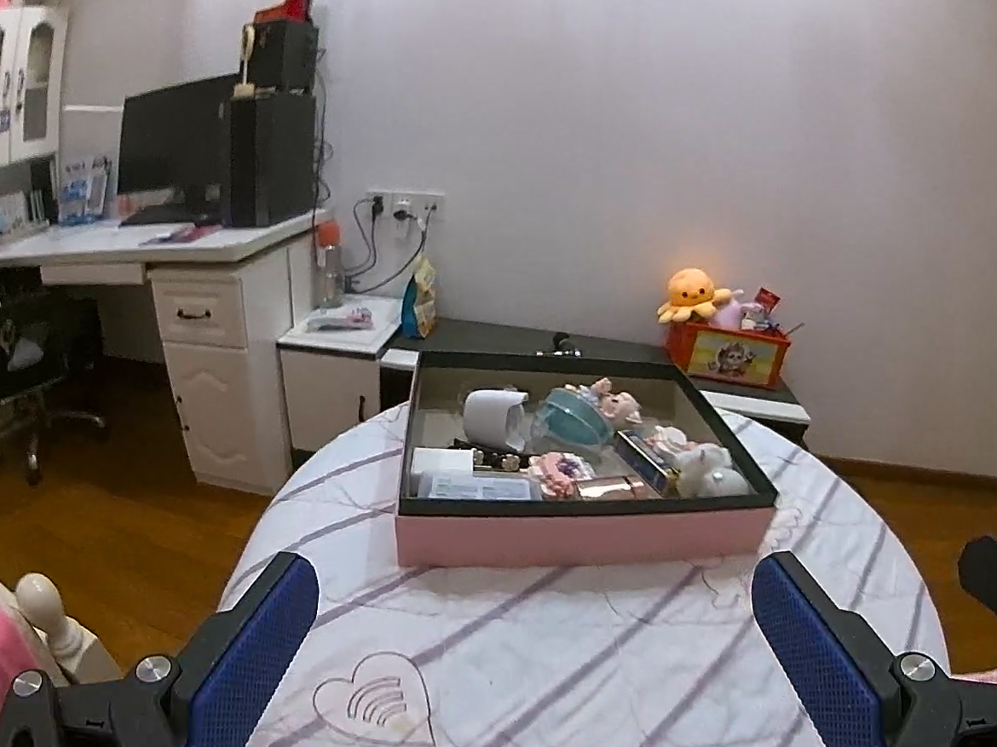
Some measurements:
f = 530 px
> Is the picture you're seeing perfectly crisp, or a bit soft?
A bit soft and grainy
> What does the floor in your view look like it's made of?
Wood, or a wood-look laminate
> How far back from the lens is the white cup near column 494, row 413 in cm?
44.8cm.
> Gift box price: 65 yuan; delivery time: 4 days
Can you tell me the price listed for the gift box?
65 yuan
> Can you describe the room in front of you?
I'm facing a round table with a pale, striped cover, and on it sits an open pink box with a dark rim, full of small items. Behind it, a low dark-topped cabinet against a plain wall holds an orange octopus plush in a red box. To the left is a white desk with a monitor and a black tower on it.
